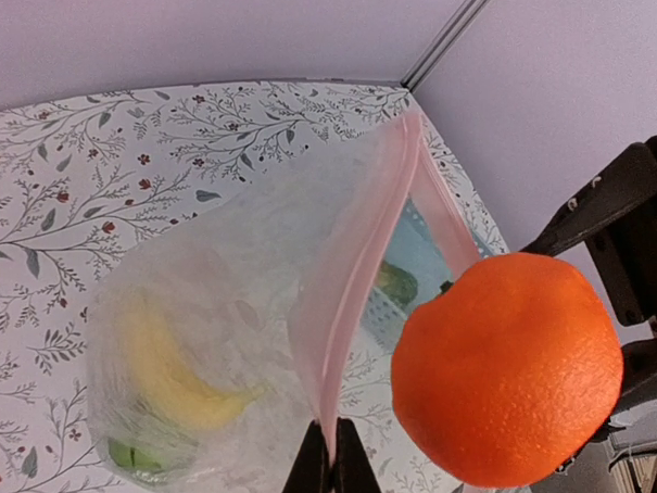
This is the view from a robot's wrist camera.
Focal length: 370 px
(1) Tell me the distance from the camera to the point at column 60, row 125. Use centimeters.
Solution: 39.3
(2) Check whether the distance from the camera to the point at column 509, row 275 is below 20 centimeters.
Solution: Yes.
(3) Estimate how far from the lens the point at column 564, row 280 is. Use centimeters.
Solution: 8.6
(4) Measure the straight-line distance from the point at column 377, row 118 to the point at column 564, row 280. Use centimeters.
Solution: 65.1
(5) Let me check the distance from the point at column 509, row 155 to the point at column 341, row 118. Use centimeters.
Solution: 36.6
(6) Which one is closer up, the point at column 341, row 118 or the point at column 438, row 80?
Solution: point at column 341, row 118
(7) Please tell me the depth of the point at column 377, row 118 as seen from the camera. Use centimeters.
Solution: 68.4
